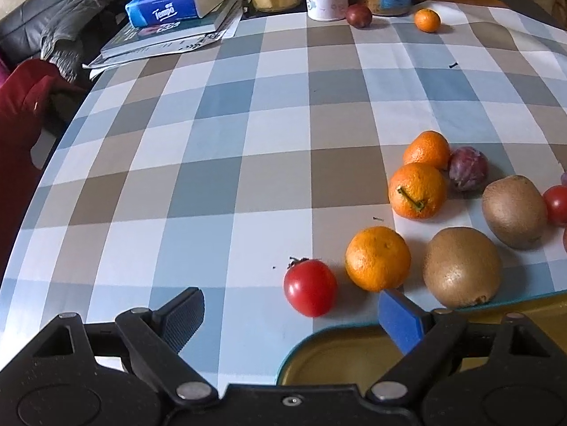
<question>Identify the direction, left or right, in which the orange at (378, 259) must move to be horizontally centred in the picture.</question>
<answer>left</answer>
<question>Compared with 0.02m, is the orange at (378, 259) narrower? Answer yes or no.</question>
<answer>no</answer>
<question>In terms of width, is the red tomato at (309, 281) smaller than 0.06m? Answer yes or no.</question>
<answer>yes</answer>
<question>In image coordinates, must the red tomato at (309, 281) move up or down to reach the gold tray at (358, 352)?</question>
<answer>down</answer>
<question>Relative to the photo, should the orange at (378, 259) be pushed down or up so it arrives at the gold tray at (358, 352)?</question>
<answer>down</answer>
